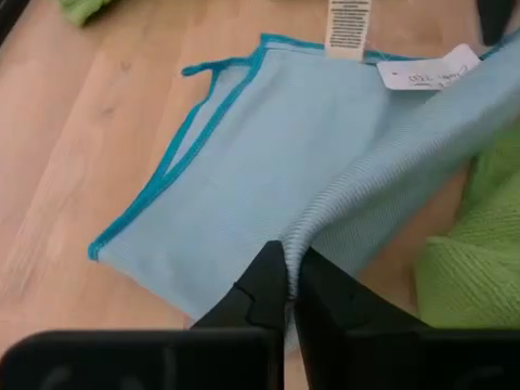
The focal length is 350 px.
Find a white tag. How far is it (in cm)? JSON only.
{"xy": [342, 36], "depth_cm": 21.7}
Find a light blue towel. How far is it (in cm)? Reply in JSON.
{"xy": [311, 155], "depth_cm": 19.2}
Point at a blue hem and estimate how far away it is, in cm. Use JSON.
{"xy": [164, 177], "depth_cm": 21.8}
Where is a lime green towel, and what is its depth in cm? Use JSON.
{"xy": [508, 272], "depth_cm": 12.2}
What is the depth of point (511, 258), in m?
0.127
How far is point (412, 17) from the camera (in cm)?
22.9
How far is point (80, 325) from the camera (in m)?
0.191
